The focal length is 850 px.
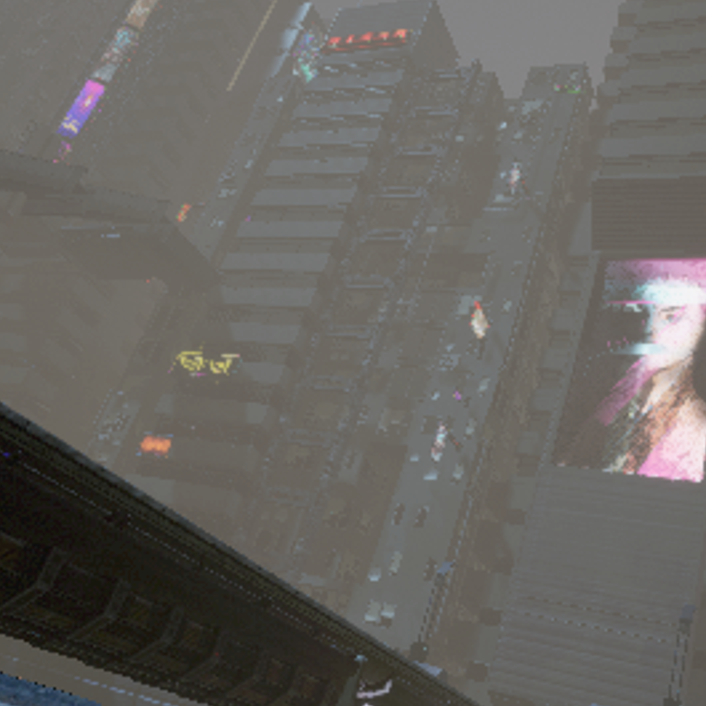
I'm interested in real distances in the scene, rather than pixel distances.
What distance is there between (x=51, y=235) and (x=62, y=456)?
61284 mm

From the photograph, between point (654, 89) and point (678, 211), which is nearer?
point (678, 211)

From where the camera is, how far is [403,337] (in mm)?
57428

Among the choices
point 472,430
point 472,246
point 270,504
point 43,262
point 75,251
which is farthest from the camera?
point 43,262

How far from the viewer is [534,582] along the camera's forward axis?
42.9 metres

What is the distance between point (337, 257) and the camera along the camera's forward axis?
62170 mm

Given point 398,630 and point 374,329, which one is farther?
point 374,329

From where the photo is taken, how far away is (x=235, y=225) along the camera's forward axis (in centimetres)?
7052

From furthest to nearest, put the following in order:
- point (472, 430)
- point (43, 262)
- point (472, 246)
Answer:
1. point (43, 262)
2. point (472, 246)
3. point (472, 430)

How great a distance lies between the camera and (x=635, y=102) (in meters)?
54.0

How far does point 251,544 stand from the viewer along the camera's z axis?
5389 cm

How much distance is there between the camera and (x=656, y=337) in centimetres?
6562

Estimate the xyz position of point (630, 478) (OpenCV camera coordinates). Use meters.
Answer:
(14.77, 6.67, 43.61)

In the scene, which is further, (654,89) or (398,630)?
(654,89)

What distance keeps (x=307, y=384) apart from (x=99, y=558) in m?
44.1

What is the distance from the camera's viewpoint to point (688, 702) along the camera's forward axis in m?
39.3

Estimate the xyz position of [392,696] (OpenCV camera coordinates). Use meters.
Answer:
(0.98, 8.10, 19.68)

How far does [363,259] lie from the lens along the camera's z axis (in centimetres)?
6314

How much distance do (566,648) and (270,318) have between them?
100 ft

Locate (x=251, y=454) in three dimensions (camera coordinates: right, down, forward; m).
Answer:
(-6.12, 6.43, 54.17)

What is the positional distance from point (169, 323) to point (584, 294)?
31.7 meters

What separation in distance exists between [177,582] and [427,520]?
3720 cm

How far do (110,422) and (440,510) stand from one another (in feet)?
87.1
